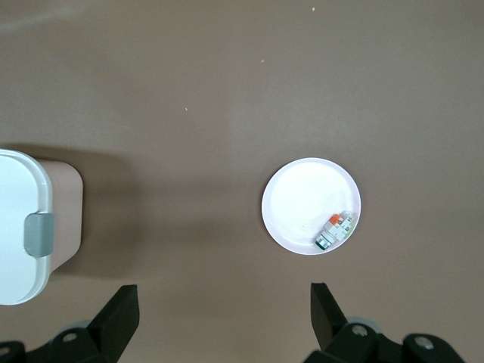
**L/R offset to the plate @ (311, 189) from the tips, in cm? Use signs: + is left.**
-14.5

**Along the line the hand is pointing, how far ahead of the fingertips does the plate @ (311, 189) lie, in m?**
0.397

